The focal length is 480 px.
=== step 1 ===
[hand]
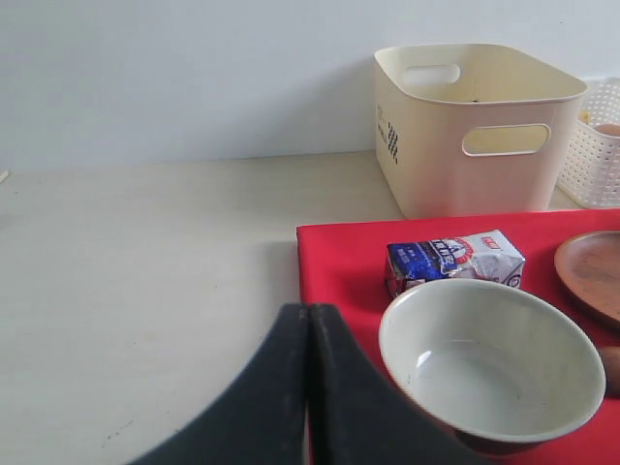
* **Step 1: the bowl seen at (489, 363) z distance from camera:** 32.0 centimeters
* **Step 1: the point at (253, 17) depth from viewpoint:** 57.4 centimeters
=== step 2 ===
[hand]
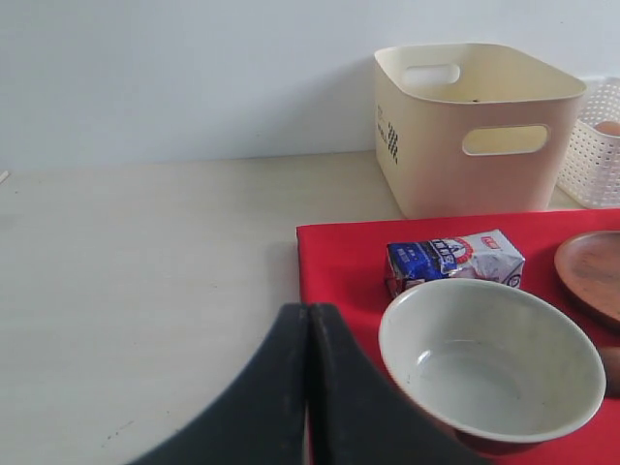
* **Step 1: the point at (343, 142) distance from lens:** 67.2 centimeters
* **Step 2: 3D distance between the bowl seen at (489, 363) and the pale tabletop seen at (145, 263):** 31.8 centimeters
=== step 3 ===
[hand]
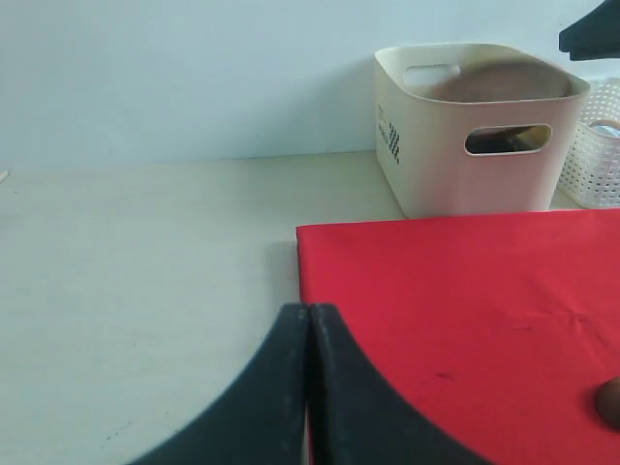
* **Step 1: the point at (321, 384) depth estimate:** 8.5 centimeters
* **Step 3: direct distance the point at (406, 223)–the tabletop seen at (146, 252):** 26.1 centimeters
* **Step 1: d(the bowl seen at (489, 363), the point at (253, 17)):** 45.8 centimeters
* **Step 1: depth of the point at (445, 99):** 65.1 centimeters
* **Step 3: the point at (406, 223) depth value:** 47.1 centimeters
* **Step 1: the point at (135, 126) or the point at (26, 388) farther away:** the point at (135, 126)
